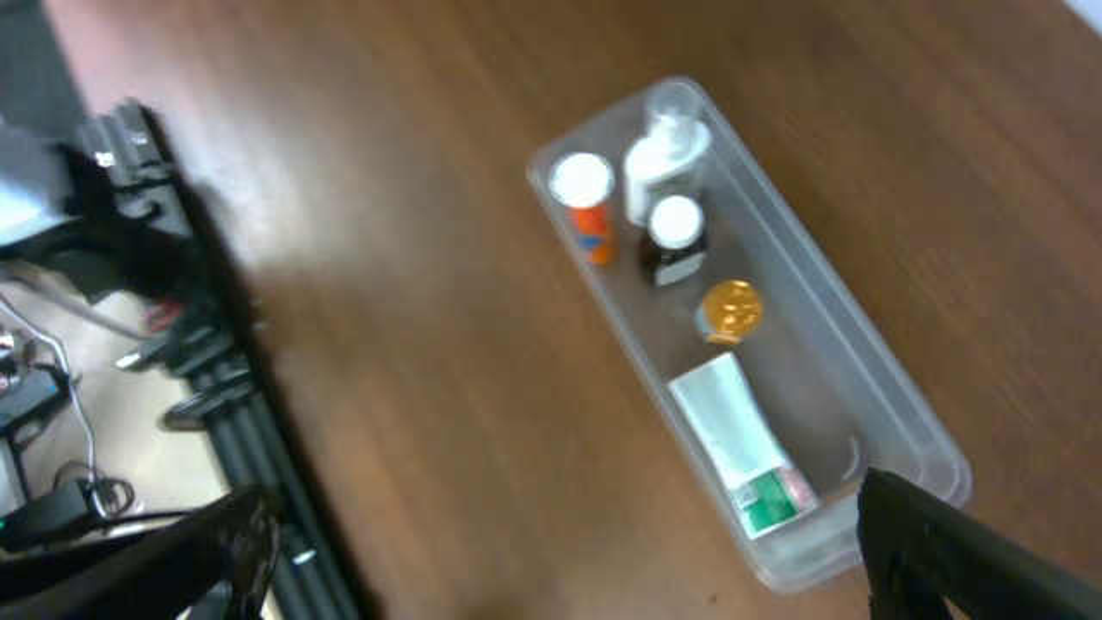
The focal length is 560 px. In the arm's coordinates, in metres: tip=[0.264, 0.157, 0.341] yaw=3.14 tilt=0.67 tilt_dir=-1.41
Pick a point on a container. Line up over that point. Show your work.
Container: at (851, 419)
Where the gripper would land: (604, 455)
Gap right in the picture ≈ 0.186 m
Gap up in the picture ≈ 0.027 m
Picture right, in the arm's axes = (cos(yaw), sin(yaw)) = (cos(3.14), sin(3.14)) = (-1.000, 0.002)
Picture up, in the arm's axes = (-sin(yaw), cos(yaw)) = (-0.002, -1.000)
Move = gap right × picture right + gap up × picture up = 0.186 × (-1.000, 0.002) + 0.027 × (-0.002, -1.000) = (-0.186, -0.027) m
Target = tip + move = (0.264, 0.157) + (-0.186, -0.027) = (0.078, 0.130) m
Distance to move = √((-0.186)² + (-0.027)²) = 0.188 m
Lined up to begin with (within 0.02 m)? 0.188 ≥ 0.02, so no
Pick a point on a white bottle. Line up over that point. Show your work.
White bottle: at (663, 161)
Where the gripper would land: (604, 455)
Gap right in the picture ≈ 0.046 m
Gap up in the picture ≈ 0.194 m
Picture right, in the arm's axes = (cos(yaw), sin(yaw)) = (cos(3.14), sin(3.14)) = (-1.000, 0.002)
Picture up, in the arm's axes = (-sin(yaw), cos(yaw)) = (-0.002, -1.000)
Move = gap right × picture right + gap up × picture up = 0.046 × (-1.000, 0.002) + 0.194 × (-0.002, -1.000) = (-0.046, -0.194) m
Target = tip + move = (0.264, 0.157) + (-0.046, -0.194) = (0.218, -0.037) m
Distance to move = √((-0.046)² + (-0.194)²) = 0.199 m
Lined up to begin with (within 0.02 m)? 0.199 ≥ 0.02, so no
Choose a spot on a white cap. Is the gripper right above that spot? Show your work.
White cap: at (675, 226)
Where the gripper would land: (604, 455)
Gap right in the picture ≈ 0.051 m
Gap up in the picture ≈ 0.142 m
Picture right, in the arm's axes = (cos(yaw), sin(yaw)) = (cos(3.14), sin(3.14)) = (-1.000, 0.002)
Picture up, in the arm's axes = (-sin(yaw), cos(yaw)) = (-0.002, -1.000)
Move = gap right × picture right + gap up × picture up = 0.051 × (-1.000, 0.002) + 0.142 × (-0.002, -1.000) = (-0.051, -0.142) m
Target = tip + move = (0.264, 0.157) + (-0.051, -0.142) = (0.213, 0.015) m
Distance to move = √((-0.051)² + (-0.142)²) = 0.151 m
Lined up (within 0.02 m)? 0.151 ≥ 0.02, so no
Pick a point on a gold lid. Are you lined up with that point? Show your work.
Gold lid: at (732, 302)
Where the gripper would land: (604, 455)
Gap right in the picture ≈ 0.095 m
Gap up in the picture ≈ 0.108 m
Picture right, in the arm's axes = (cos(yaw), sin(yaw)) = (cos(3.14), sin(3.14)) = (-1.000, 0.002)
Picture up, in the arm's axes = (-sin(yaw), cos(yaw)) = (-0.002, -1.000)
Move = gap right × picture right + gap up × picture up = 0.095 × (-1.000, 0.002) + 0.108 × (-0.002, -1.000) = (-0.095, -0.108) m
Target = tip + move = (0.264, 0.157) + (-0.095, -0.108) = (0.169, 0.049) m
Distance to move = √((-0.095)² + (-0.108)²) = 0.144 m
Lined up (within 0.02 m)? 0.144 ≥ 0.02, so no
